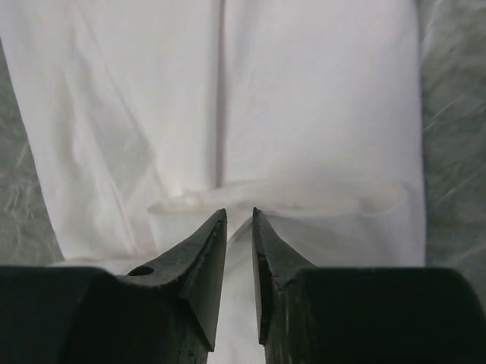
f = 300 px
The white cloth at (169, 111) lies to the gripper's left.
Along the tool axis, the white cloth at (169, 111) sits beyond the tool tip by 2.4in.
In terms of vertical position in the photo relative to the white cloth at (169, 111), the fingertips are further down.
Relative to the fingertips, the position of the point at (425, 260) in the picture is lower.
